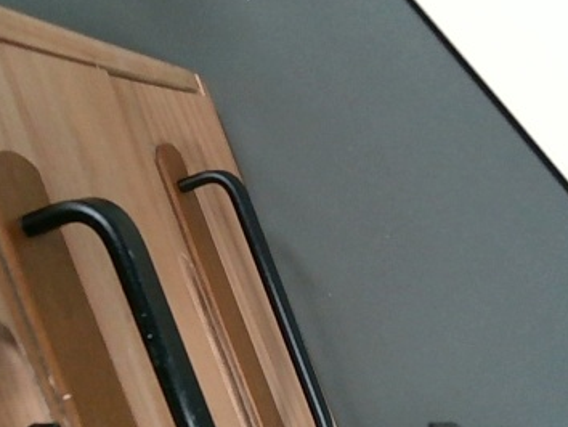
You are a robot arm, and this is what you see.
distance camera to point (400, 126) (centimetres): 43.4
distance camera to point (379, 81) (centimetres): 43.3
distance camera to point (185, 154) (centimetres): 35.6
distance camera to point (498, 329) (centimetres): 43.9
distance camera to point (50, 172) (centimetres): 21.4
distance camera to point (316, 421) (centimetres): 33.9
